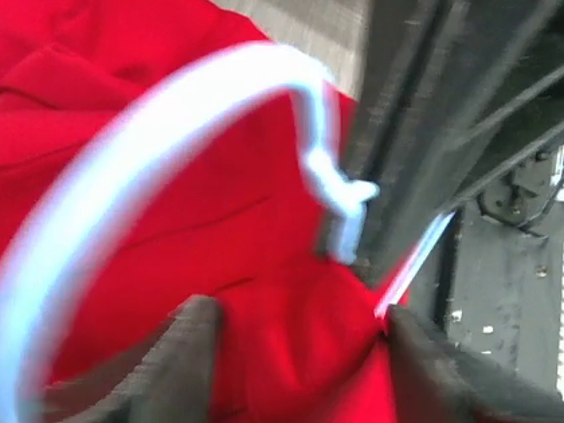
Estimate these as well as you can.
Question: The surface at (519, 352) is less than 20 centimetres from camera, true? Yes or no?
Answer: no

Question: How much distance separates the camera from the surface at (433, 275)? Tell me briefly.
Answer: The surface at (433, 275) sits 39.6 centimetres from the camera.

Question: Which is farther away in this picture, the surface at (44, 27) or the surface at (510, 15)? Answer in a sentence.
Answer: Depth comparison of the surface at (44, 27) and the surface at (510, 15): the farther is the surface at (44, 27).

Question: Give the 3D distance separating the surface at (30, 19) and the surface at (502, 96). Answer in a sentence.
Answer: The surface at (30, 19) and the surface at (502, 96) sit about 28.9 centimetres from each other.

